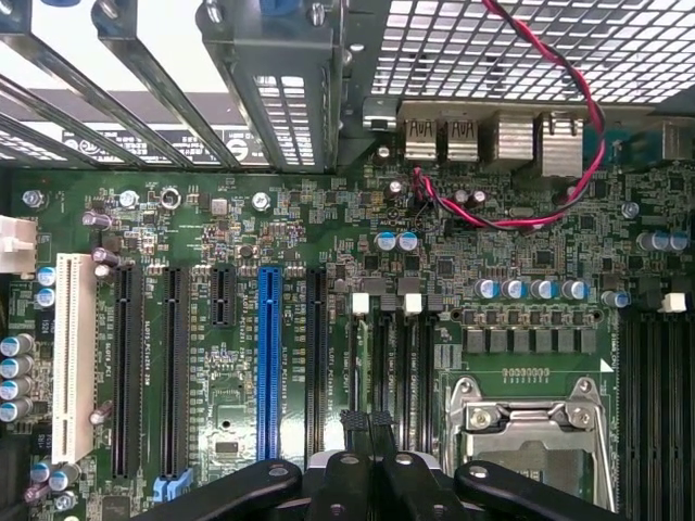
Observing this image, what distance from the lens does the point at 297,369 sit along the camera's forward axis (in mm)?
192

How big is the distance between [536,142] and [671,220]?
8.9cm

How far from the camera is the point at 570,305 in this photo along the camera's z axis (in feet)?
0.65

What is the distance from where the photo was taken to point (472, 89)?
6.05 inches

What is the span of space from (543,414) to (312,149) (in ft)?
0.50

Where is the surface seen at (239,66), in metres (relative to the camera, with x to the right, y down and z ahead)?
(-0.024, -0.044, 0.094)

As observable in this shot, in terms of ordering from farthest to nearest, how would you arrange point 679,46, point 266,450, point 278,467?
point 266,450 → point 679,46 → point 278,467

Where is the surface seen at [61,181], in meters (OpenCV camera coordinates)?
(-0.128, -0.038, 0.190)

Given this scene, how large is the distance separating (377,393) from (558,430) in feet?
0.27

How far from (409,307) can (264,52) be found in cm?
11.5

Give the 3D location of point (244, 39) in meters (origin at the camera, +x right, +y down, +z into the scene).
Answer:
(-0.020, -0.045, 0.085)

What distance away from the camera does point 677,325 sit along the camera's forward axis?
196mm

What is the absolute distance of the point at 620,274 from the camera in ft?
0.65

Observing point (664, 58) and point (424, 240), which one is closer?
point (664, 58)

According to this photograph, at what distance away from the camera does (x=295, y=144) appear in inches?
6.02

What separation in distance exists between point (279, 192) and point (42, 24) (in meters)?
0.11

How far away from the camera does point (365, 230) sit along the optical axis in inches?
7.68

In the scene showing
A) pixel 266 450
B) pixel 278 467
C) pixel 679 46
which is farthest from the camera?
pixel 266 450

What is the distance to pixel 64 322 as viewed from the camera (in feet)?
0.57

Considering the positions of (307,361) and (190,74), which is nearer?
(190,74)

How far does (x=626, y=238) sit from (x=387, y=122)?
128mm

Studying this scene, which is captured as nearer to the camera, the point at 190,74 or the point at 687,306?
the point at 190,74

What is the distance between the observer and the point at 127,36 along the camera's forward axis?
0.09 m
